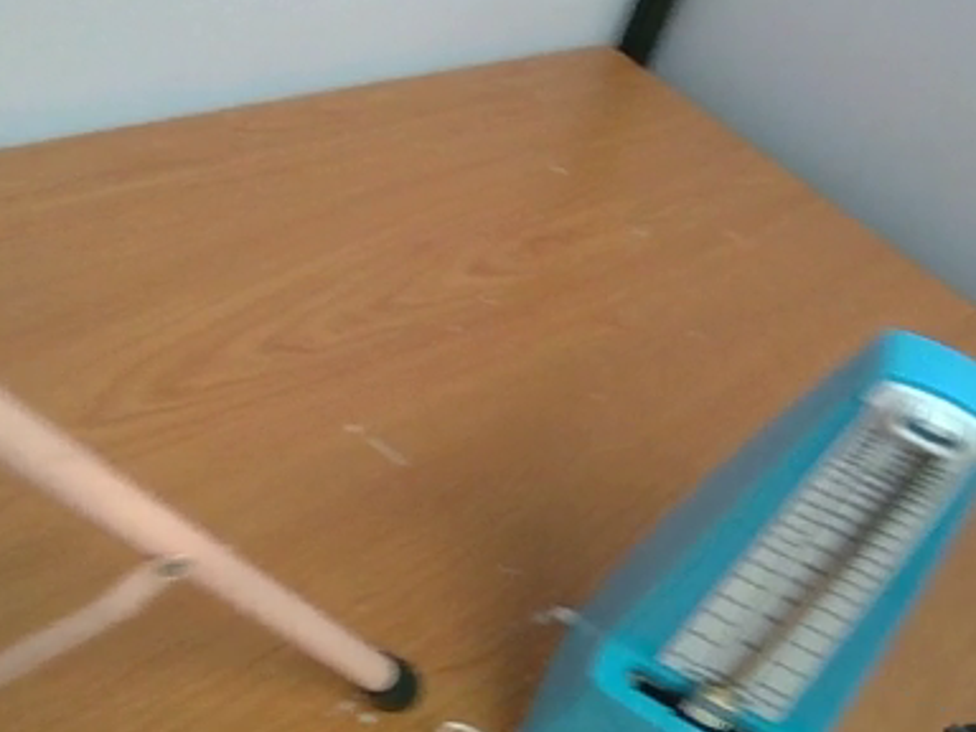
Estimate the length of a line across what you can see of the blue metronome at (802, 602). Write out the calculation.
True span ≈ 8.2 cm
Edges: (663, 519), (883, 651)
Apparent span = √((883 - 663)² + (651 - 519)²) = 257 px
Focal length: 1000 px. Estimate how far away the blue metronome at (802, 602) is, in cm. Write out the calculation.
Depth = focal length × true span / apparent span = 1000 × 8.2 / 257 = 31.9 cm
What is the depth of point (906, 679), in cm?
45.6
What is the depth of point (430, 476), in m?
0.461
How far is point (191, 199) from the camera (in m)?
0.554
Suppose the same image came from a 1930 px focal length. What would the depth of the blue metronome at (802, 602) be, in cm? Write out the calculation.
Depth = focal length × true span / apparent span = 1930 × 8.2 / 257 = 61.6 cm
